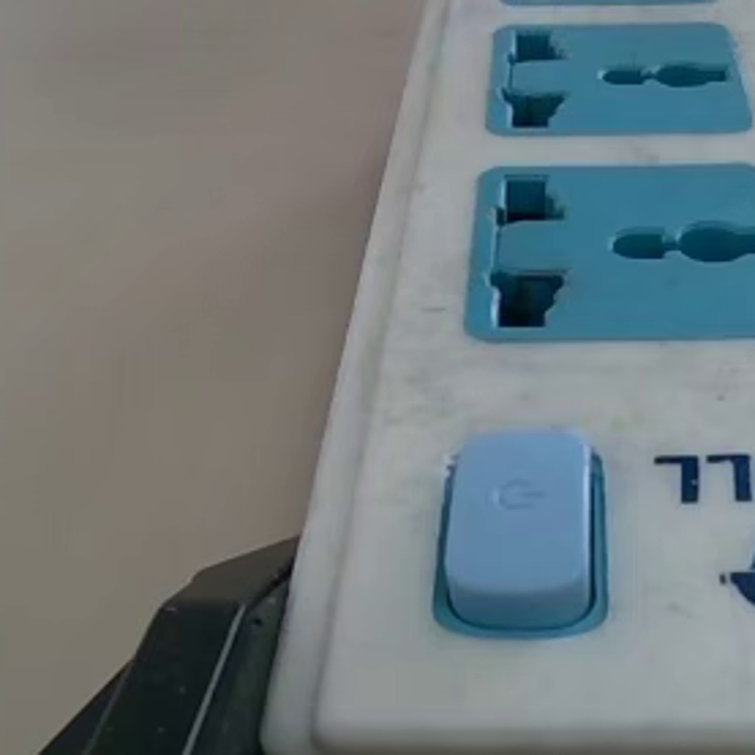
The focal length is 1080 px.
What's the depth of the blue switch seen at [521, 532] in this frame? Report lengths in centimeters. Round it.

I'd estimate 8 cm.

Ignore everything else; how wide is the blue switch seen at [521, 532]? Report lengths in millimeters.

About 12 mm.

